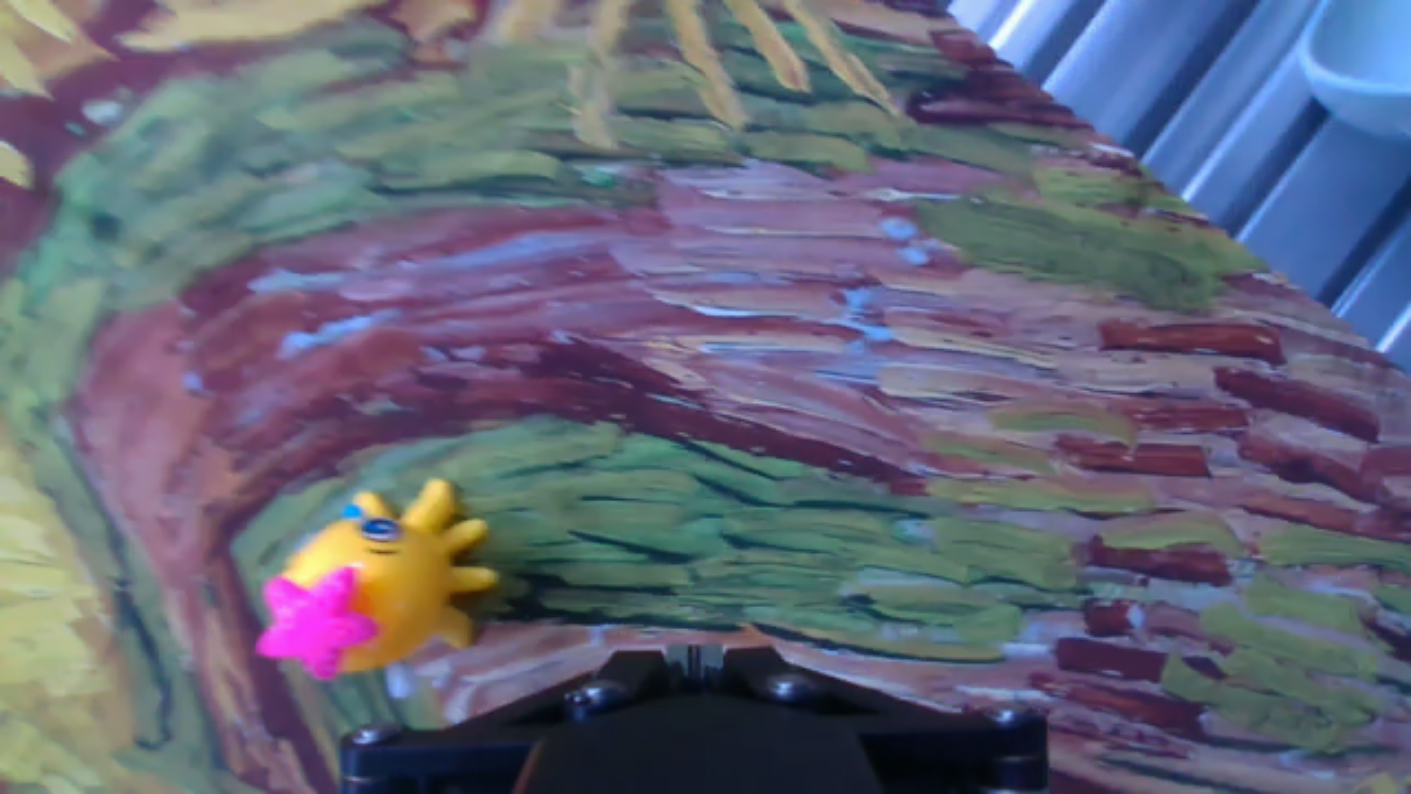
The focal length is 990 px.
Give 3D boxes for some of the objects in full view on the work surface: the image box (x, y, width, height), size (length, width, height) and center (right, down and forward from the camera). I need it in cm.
1. yellow octopus toy: [256, 479, 242, 200]; [4.7, 4.6, 6.6]; [-9.3, 5.3, 30.0] cm

